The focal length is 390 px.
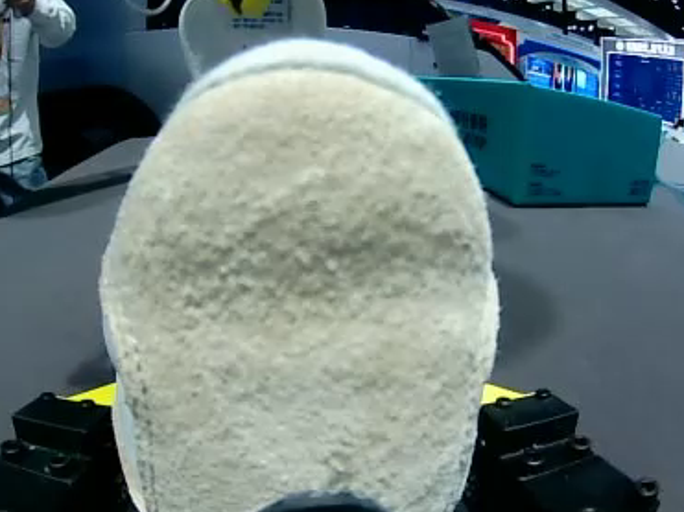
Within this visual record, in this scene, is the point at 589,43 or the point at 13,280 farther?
the point at 589,43

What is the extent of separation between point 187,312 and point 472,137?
506 mm

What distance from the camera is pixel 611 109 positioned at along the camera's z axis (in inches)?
15.25

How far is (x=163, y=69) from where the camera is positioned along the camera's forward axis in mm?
2153

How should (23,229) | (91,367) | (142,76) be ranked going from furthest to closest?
(142,76) → (23,229) → (91,367)

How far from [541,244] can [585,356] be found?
16.2cm

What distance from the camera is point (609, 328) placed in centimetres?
20.2

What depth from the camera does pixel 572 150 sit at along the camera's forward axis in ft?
1.318

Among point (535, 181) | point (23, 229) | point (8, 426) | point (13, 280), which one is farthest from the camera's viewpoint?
point (535, 181)

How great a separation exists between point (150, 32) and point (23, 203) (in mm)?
2338

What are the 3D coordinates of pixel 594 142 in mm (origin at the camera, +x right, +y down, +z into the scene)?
(323, -135, 404)

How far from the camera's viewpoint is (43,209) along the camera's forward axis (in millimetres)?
354

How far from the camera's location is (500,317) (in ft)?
0.715

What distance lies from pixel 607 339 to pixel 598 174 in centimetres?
33.2

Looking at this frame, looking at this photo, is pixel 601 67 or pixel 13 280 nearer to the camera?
pixel 13 280

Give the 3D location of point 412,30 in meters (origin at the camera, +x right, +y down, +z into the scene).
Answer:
(0.541, -1.592, 2.432)

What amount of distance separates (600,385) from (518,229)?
21.8 centimetres

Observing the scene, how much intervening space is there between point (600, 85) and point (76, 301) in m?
7.245

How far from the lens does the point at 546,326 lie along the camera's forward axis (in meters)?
0.207

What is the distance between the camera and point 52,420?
6.0 cm

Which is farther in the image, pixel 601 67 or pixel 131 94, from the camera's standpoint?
pixel 601 67

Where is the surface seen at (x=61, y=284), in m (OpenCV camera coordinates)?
(-0.189, 0.022, 0.217)

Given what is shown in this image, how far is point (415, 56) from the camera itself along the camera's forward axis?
8.168ft
